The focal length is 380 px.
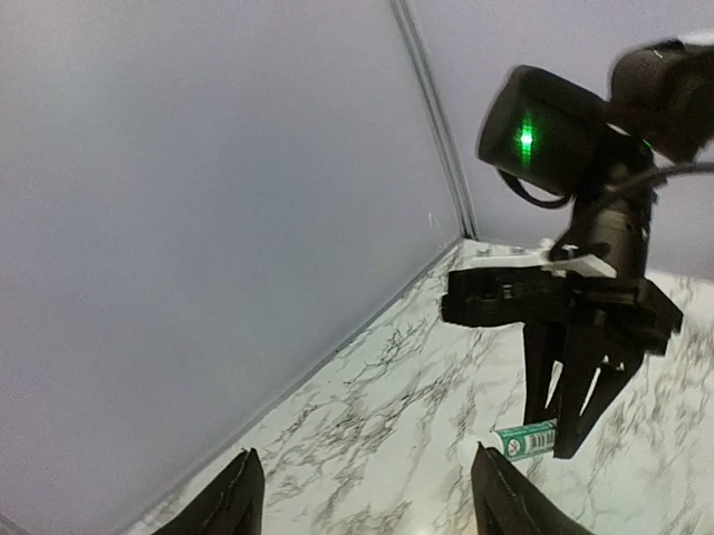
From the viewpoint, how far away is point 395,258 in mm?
809

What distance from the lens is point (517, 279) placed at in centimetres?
15.0

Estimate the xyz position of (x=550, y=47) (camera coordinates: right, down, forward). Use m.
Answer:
(0.329, -0.402, 0.525)

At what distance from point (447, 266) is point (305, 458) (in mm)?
503

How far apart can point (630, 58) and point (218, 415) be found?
2.396 feet

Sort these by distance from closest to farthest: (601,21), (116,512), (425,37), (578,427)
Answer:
(578,427) → (601,21) → (116,512) → (425,37)

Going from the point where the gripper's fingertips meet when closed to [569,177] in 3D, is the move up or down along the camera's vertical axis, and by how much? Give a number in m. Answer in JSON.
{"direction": "up", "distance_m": 0.110}

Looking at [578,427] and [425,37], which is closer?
[578,427]

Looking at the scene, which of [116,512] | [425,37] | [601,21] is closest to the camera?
[601,21]

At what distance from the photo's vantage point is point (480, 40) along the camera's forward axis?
61.6 centimetres

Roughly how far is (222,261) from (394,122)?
0.447 m

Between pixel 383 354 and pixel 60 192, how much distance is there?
1.929ft

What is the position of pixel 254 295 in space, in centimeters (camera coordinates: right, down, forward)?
(-18.6, 3.5, 62.4)

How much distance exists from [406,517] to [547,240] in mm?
639

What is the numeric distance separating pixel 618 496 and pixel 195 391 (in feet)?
2.089

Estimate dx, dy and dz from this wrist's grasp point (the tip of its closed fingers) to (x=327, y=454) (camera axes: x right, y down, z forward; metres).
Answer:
(-0.056, 0.216, 0.428)

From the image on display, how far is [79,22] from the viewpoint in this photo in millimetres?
347

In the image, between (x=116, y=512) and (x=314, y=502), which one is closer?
(x=314, y=502)

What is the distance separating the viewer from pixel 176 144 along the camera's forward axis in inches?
19.40

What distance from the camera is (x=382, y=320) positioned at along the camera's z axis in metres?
0.750

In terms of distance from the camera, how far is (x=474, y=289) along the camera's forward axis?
0.151 metres

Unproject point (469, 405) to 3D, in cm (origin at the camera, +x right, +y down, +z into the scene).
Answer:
(15.1, 18.7, 50.7)

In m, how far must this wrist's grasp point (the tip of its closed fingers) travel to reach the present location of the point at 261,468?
0.030

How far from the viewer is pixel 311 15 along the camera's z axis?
1.881ft

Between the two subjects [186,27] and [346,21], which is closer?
[186,27]

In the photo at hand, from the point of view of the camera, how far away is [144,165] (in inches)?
18.50

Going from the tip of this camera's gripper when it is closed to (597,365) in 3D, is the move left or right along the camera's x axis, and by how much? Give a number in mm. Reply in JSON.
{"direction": "right", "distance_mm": 123}
